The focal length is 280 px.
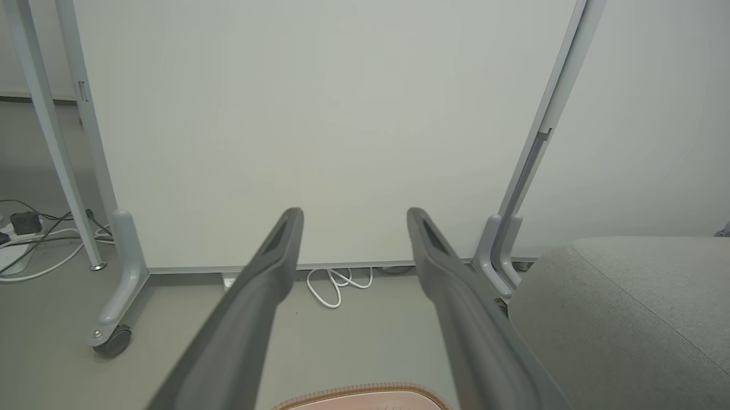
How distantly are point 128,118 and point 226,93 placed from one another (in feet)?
0.653

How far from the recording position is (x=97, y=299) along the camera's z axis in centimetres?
67.1

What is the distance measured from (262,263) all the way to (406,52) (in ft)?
1.949

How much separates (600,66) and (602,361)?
665 millimetres

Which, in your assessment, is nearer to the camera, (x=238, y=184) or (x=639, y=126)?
(x=238, y=184)

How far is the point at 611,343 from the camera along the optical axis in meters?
0.409

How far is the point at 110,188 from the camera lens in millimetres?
580

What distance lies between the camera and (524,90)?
2.163 ft

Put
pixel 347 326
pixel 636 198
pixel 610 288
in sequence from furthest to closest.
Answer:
pixel 636 198 > pixel 347 326 > pixel 610 288

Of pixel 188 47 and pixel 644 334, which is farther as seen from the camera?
pixel 188 47

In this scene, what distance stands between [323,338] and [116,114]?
2.128 feet

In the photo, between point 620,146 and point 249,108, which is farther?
point 620,146

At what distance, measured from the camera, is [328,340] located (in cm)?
66.1

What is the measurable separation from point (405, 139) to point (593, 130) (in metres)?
0.541

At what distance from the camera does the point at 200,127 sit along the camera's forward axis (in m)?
0.560

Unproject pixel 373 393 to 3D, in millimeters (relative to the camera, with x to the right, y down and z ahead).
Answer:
(13, 310, 428)

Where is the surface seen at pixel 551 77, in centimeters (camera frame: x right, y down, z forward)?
(44.9, -28.6, 65.8)

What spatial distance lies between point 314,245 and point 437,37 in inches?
22.43

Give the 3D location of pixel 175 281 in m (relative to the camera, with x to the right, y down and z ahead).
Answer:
(-0.527, 0.238, 0.758)

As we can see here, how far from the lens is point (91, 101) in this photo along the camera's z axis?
50.0cm

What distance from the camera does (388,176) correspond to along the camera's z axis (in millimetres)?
695

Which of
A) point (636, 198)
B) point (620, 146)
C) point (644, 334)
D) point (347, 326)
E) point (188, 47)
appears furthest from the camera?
point (636, 198)

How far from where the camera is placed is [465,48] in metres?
0.589
